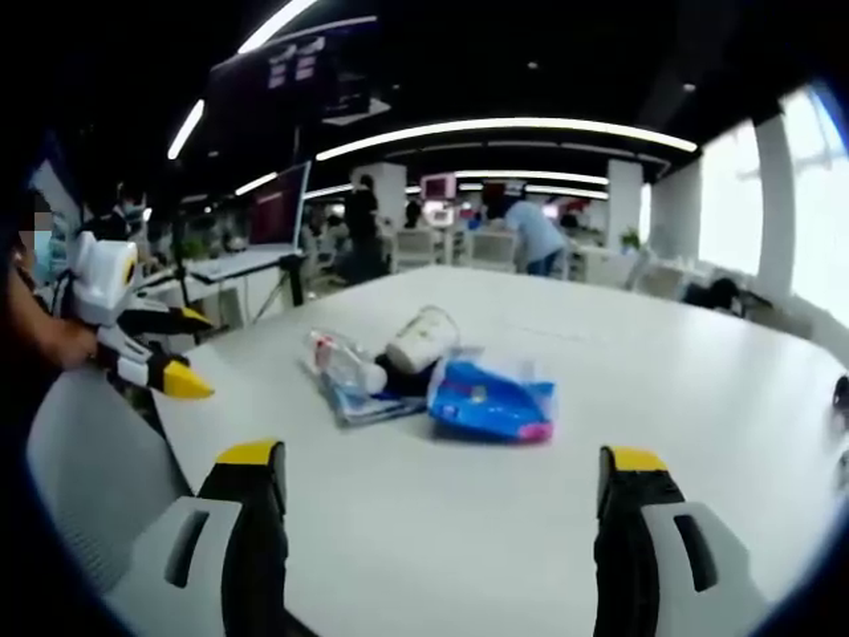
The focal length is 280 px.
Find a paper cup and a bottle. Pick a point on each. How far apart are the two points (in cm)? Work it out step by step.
Paper cup: pixel (431, 332), depth: about 35.6 cm
Bottle: pixel (340, 358), depth: about 33.4 cm
Difference in the image plane: about 11.9 cm
Depth difference = 35.6 - 33.4 = 2.2 cm
Total distance = sqrt(difference in the image plane^2 + depth difference^2) = sqrt(11.9^2 + 2.2^2) = 12.1 cm
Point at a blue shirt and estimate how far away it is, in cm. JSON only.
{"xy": [540, 238], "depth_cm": 247.2}
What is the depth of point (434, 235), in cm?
306.0
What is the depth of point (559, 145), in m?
4.058
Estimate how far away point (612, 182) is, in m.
4.286
